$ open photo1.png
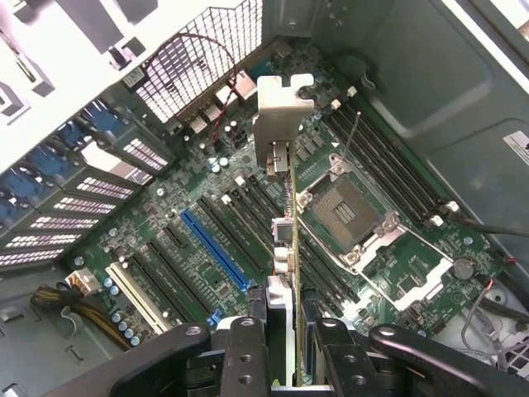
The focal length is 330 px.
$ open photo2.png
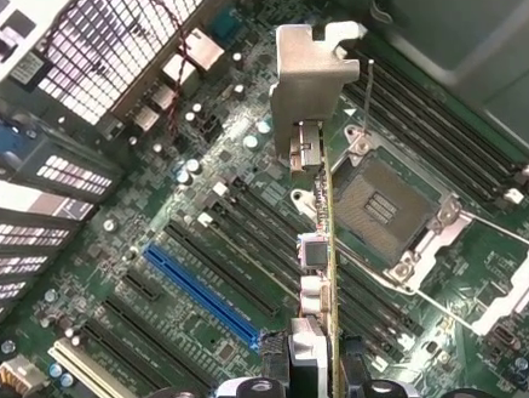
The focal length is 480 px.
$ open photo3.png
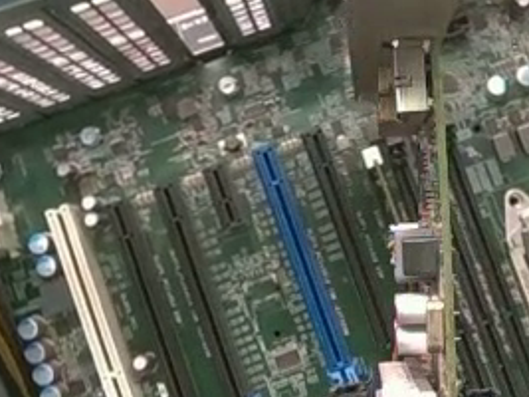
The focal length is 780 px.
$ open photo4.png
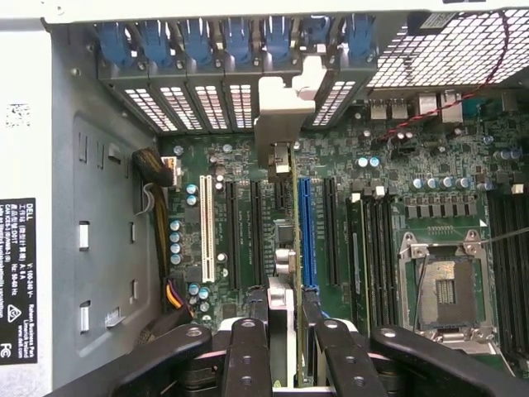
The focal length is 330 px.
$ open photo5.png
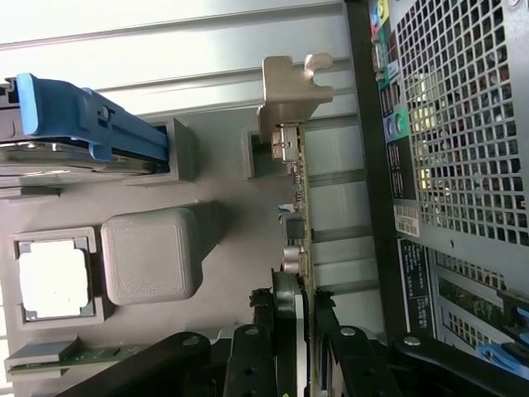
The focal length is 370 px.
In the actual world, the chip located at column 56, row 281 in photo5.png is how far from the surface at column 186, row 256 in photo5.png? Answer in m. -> About 0.170 m, straight-line.
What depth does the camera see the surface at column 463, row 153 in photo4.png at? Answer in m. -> Estimated at 0.281 m.
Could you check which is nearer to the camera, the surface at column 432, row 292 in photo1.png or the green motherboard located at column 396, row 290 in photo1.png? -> Closer: the surface at column 432, row 292 in photo1.png
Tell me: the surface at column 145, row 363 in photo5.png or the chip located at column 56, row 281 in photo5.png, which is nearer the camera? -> The surface at column 145, row 363 in photo5.png.
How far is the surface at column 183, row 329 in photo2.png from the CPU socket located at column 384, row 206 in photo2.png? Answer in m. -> My estimate is 0.151 m.
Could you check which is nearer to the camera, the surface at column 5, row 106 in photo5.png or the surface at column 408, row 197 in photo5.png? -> The surface at column 5, row 106 in photo5.png is nearer.
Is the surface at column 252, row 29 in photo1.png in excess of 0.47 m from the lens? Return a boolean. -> false
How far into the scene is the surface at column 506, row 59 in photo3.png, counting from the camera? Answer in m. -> Depth: 0.304 m.
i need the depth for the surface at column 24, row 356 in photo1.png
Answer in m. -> I'd say 0.206 m.
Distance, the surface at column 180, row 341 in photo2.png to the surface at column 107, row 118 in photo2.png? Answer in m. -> Around 0.144 m, point to point.
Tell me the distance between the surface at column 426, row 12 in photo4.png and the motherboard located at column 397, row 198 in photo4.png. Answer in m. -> Somewhere around 0.164 m.
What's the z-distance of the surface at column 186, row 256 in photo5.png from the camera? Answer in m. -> Approximately 0.118 m.
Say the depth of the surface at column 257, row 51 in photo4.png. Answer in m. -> 0.169 m or so.
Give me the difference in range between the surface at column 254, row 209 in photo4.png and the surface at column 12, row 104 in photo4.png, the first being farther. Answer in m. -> The surface at column 254, row 209 in photo4.png sits 0.139 m further back.
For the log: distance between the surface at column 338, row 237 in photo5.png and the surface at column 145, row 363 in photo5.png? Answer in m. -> Roughly 0.191 m.
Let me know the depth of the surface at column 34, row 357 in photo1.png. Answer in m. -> 0.211 m, roughly.
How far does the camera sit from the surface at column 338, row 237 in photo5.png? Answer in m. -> Close to 0.262 m.
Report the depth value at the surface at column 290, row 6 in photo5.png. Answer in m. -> 0.255 m from the camera.
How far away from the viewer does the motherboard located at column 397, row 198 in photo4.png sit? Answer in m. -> It's roughly 0.276 m from the lens.
